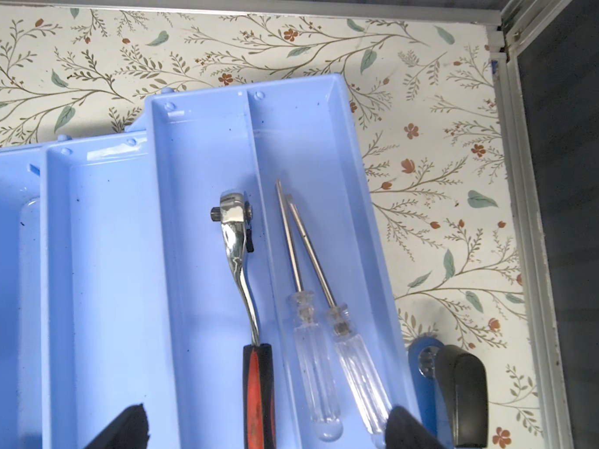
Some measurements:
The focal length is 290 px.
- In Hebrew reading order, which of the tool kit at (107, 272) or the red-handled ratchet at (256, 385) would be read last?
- The tool kit.
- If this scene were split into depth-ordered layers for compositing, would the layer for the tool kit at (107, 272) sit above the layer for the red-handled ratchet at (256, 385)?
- No.
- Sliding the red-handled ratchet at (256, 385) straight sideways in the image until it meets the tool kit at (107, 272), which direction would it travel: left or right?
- Left.
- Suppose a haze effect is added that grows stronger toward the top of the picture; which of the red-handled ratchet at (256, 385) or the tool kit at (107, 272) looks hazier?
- The tool kit.
